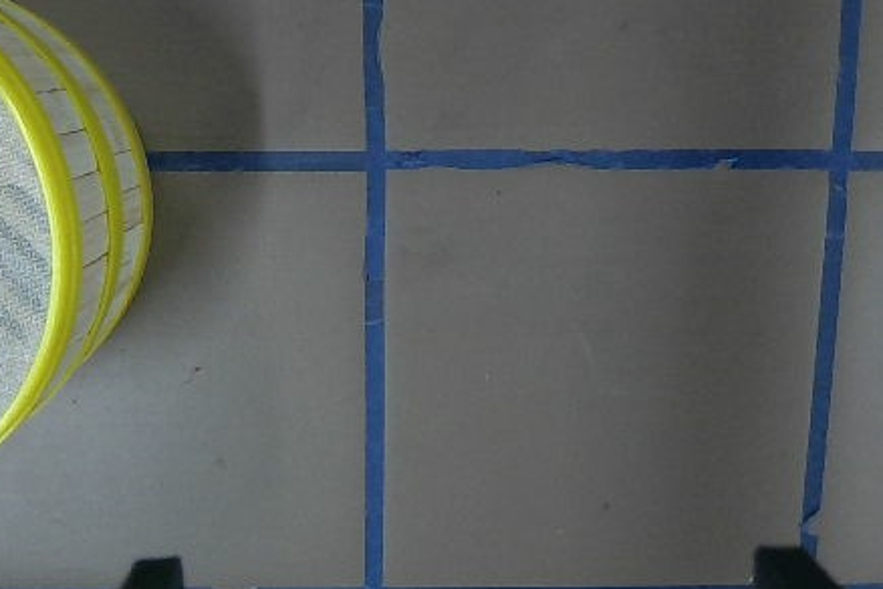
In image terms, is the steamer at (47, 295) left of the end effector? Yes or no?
Yes.

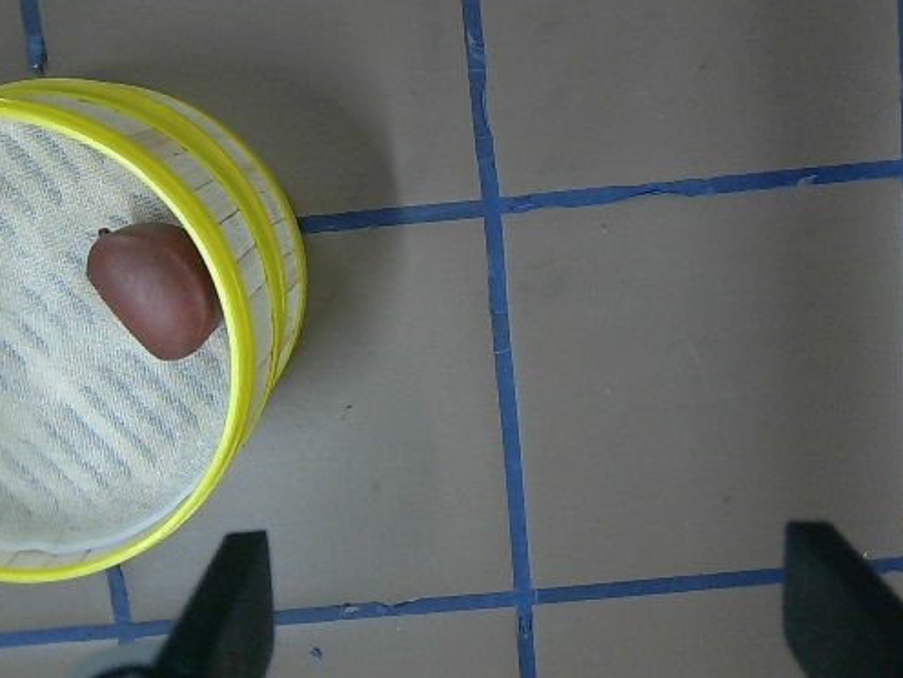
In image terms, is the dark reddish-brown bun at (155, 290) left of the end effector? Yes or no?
Yes.

